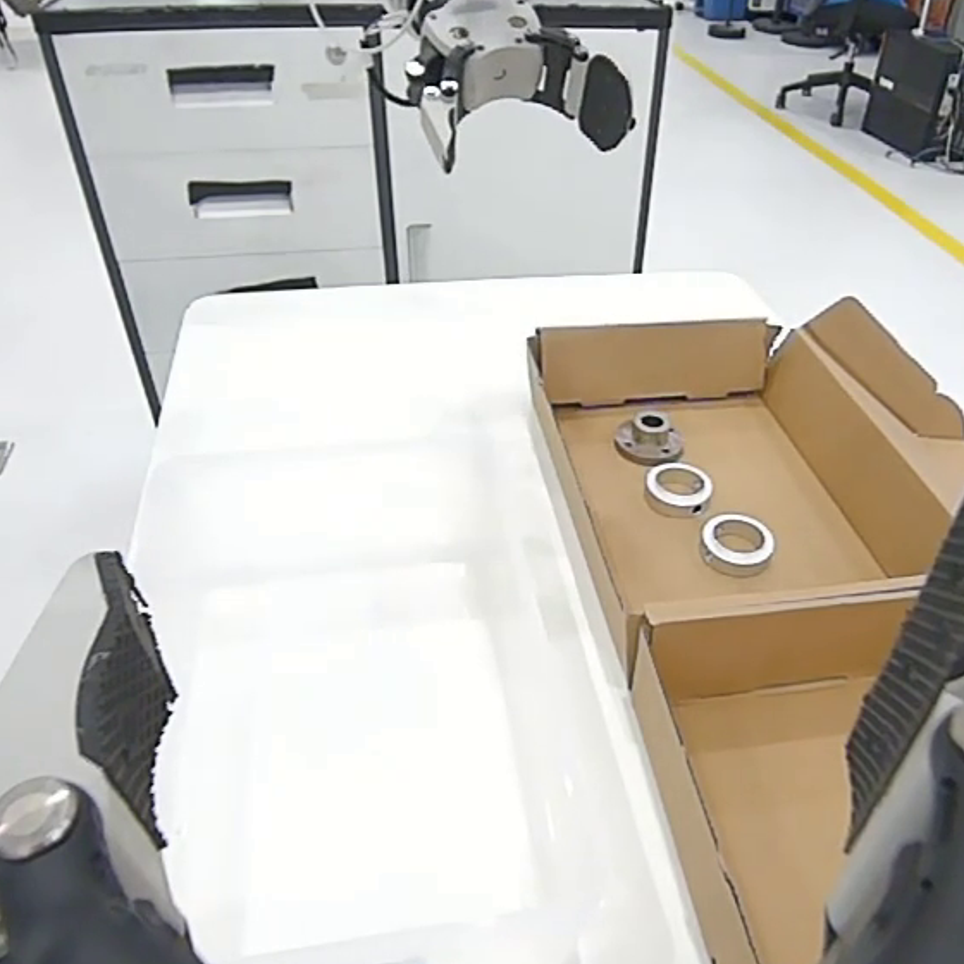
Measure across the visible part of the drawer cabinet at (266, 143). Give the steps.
Physical size ≈ 36.5 cm
Endpoints: (87, 199), (368, 113)
Size in pixels = √((368 - 87)² + (199 - 113)²) = 294 px
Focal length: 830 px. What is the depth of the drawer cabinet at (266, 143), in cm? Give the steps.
Depth = focal length × physical size / size in pixels = 830 × 36.5 / 294 = 103.0 cm
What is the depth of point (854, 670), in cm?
49.3
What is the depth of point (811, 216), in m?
3.001
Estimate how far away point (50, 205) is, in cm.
260.3
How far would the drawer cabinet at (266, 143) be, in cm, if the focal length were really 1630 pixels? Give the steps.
Depth = focal length × physical size / size in pixels = 1630 × 36.5 / 294 = 202.4 cm
